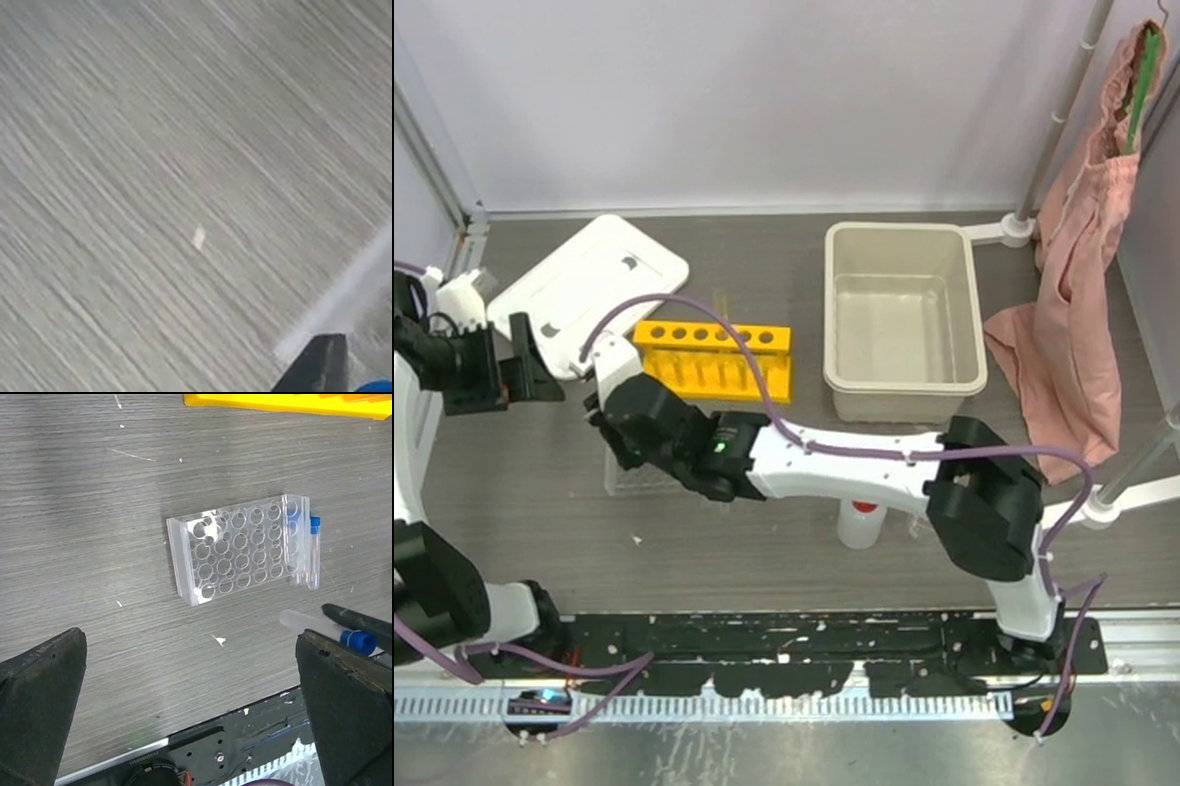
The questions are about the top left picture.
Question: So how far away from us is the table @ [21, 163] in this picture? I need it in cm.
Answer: Depth: 35.3 cm.

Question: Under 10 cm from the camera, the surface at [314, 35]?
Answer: no

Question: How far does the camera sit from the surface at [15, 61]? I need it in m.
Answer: It's about 0.365 m away.

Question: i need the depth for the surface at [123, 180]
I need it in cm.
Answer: Maybe 33.7 cm.

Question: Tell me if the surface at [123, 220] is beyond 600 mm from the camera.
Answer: no

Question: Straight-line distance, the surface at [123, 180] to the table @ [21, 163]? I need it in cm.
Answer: Looks like 4.2 cm.

